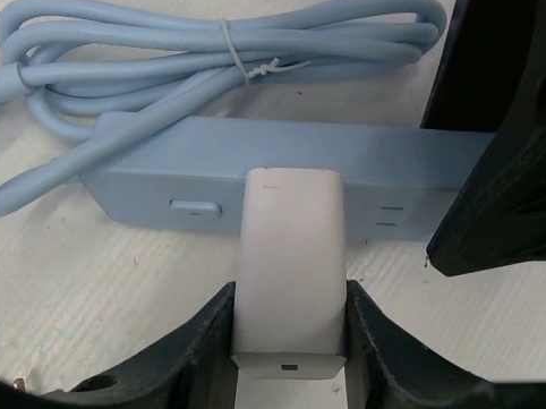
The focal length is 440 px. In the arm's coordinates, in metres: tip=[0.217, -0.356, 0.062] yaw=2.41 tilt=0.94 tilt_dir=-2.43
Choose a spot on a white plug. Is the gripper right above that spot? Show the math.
White plug: at (288, 263)
Where the gripper would land: (295, 287)
Offset right in the image ≈ -0.004 m
Offset up in the image ≈ 0.009 m
Image right, in the arm's axes = (cos(yaw), sin(yaw)) = (cos(2.41), sin(2.41)) = (-0.744, 0.668)
Image up, in the arm's axes = (-sin(yaw), cos(yaw)) = (-0.668, -0.744)
Move = offset right * image right + offset up * image up = -0.004 * (-0.744, 0.668) + 0.009 * (-0.668, -0.744) = (-0.003, -0.009) m
Target = tip + move = (0.217, -0.356) + (-0.003, -0.009) = (0.214, -0.365) m
Distance to move = sqrt((-0.003)^2 + (-0.009)^2) = 0.009 m
Lined up (within 0.02 m)? 0.009 < 0.02, so yes
